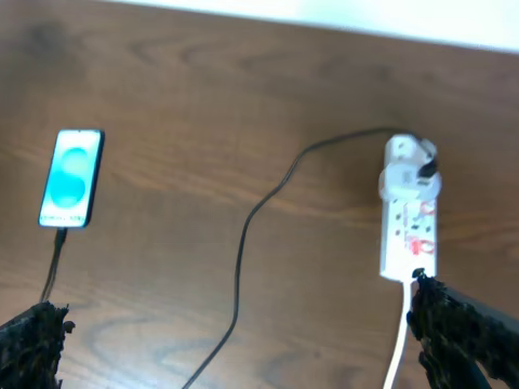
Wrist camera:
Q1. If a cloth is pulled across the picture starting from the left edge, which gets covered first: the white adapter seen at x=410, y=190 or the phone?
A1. the phone

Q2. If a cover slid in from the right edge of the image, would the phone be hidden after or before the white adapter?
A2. after

